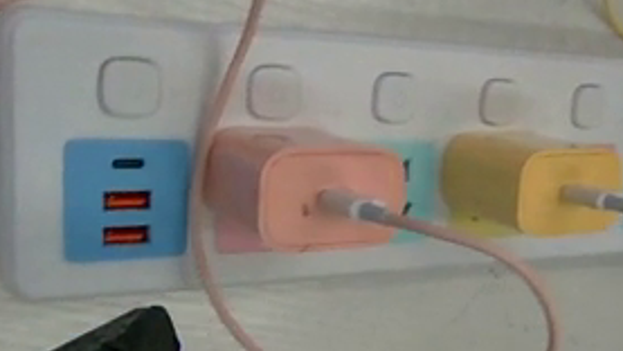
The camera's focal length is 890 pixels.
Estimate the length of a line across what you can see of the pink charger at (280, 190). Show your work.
Actual size: about 5.7 cm
Edges: (203, 190), (403, 190)
Size in pixels = 403 - 203 = 200 px
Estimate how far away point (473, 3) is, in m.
0.327
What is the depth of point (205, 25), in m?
0.247
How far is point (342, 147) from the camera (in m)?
0.231
